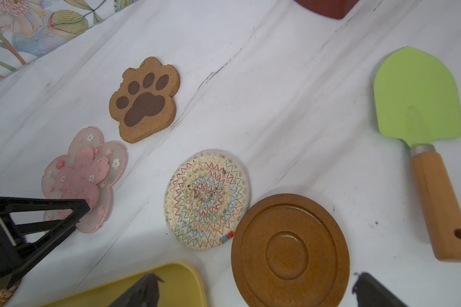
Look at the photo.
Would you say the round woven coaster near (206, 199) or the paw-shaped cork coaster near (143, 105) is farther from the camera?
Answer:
the paw-shaped cork coaster
